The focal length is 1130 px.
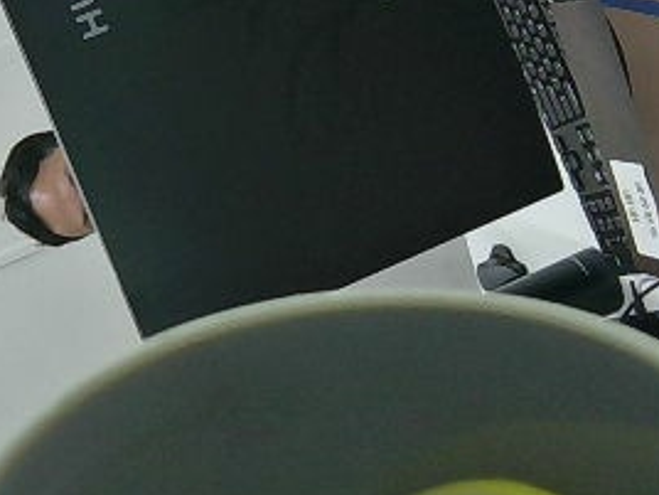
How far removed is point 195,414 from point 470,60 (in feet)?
2.230

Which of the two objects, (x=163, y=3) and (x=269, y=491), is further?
(x=163, y=3)

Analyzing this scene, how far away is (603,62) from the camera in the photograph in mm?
826

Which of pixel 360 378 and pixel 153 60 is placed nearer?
pixel 360 378

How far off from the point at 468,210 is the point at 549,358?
2.173ft

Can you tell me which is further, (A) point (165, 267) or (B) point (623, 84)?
(B) point (623, 84)

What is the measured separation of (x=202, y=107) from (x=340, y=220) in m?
0.120

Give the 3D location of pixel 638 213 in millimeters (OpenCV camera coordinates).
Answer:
(238, -27, 880)

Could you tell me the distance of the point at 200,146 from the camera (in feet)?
2.458

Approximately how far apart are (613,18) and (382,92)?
0.530 ft

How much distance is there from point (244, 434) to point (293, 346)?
0.044 ft

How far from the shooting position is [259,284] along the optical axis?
2.480 ft

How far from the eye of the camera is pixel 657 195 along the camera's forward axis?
2.492 feet

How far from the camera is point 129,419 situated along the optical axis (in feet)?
0.457

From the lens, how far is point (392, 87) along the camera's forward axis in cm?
78.1

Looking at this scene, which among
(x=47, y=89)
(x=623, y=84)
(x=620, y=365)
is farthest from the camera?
(x=623, y=84)

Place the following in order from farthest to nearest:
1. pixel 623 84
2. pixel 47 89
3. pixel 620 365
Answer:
pixel 623 84, pixel 47 89, pixel 620 365

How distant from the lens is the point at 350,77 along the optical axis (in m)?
0.774

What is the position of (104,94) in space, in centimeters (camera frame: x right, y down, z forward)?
(-14.7, -10.0, 73.7)

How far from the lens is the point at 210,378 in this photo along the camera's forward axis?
14.3cm

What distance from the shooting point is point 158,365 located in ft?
0.462

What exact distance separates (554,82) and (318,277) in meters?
0.370

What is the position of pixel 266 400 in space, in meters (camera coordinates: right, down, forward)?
(-0.008, 0.019, 0.145)
